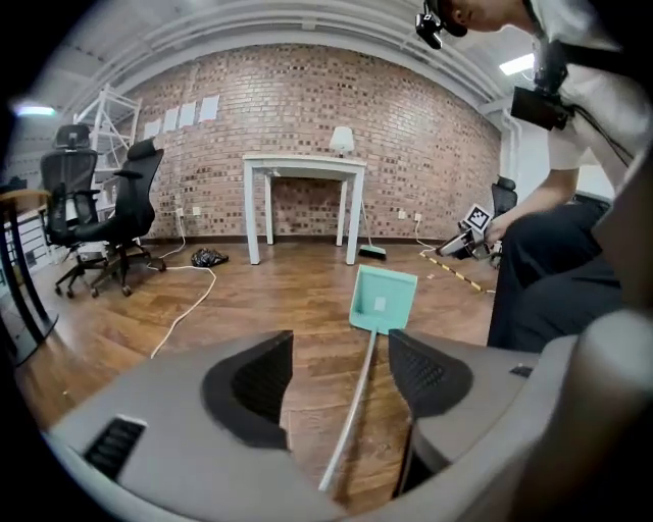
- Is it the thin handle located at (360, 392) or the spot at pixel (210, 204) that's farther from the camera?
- Of the thin handle located at (360, 392) and the spot at pixel (210, 204), the camera is farther from the spot at pixel (210, 204).
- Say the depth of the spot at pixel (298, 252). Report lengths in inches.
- The spot at pixel (298, 252) appears at a camera distance of 52.2 in.
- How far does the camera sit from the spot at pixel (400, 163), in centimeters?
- Measured from the camera, the spot at pixel (400, 163) is 146.9 cm away.
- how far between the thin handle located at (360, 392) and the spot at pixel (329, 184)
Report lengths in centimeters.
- As the crow flies, the thin handle located at (360, 392) to the spot at pixel (329, 184) is 154.9 cm.
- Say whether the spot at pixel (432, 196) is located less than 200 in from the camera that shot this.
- yes
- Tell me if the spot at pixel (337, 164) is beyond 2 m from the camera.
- no
